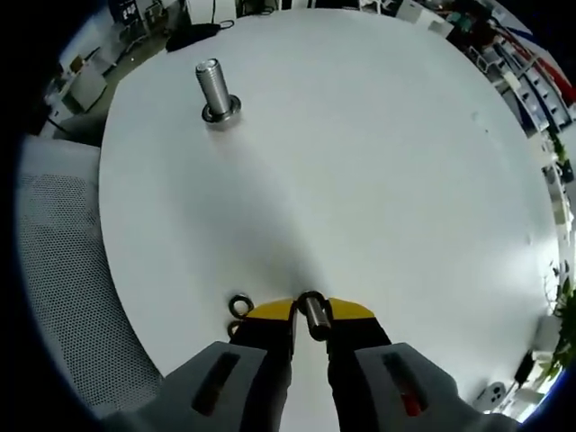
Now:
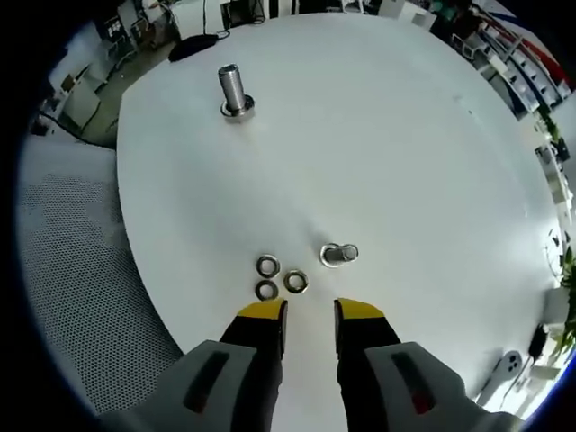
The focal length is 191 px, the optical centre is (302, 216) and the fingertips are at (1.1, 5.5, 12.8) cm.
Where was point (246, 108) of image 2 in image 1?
[231, 112]
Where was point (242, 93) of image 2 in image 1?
[226, 94]
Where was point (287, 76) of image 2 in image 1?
[286, 74]
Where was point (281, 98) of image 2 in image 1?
[275, 100]
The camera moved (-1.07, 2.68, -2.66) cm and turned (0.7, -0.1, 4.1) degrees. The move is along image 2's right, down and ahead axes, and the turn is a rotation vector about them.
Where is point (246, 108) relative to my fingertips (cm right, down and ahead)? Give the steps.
In image 1: (231, 112)
Lens distortion: too large to triangulate
Depth ≈ 16.9 cm
Right of the camera ≈ -5.8 cm
Down from the camera ≈ -11.2 cm
From the fingertips = (right, down, depth) - fingertips = (-5.8, -11.2, 16.9) - (1.1, 5.5, 12.8) = (-6.9, -16.7, 4.1) cm
If I closed now, would that point be between the fingertips? no
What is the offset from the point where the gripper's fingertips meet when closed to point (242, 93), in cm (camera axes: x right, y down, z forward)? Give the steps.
In image 1: (226, 94)
Lens distortion: too large to triangulate
Depth ≈ 15.2 cm
Right of the camera ≈ -5.9 cm
Down from the camera ≈ -12.1 cm
From the fingertips = (right, down, depth) - fingertips = (-5.9, -12.1, 15.2) - (1.1, 5.5, 12.8) = (-7.0, -17.6, 2.4) cm
If I closed now, would that point be between the fingertips? no
